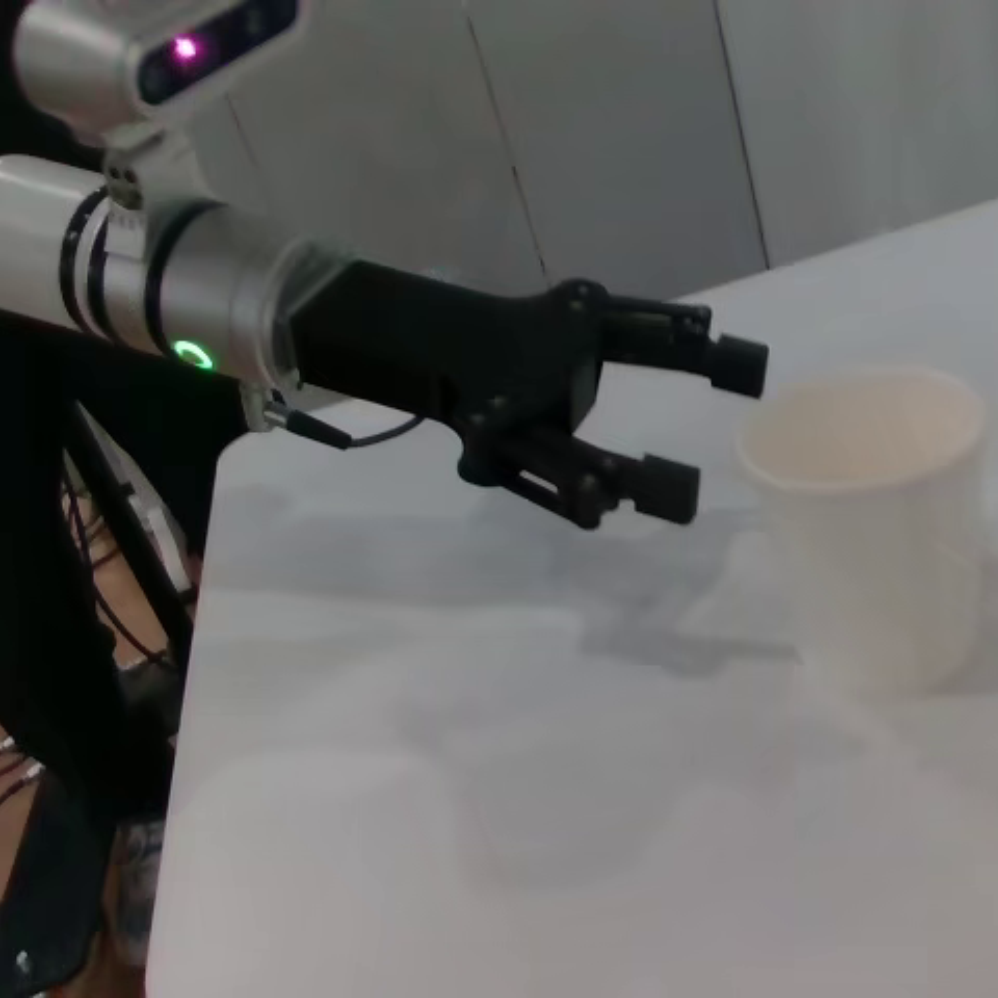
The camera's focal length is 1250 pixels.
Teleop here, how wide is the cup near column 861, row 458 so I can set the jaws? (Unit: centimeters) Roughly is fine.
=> Probably around 6 cm.
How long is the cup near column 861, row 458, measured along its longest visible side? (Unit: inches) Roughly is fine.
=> My estimate is 4 in.
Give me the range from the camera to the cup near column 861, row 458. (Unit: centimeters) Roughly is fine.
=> 40 cm, roughly.
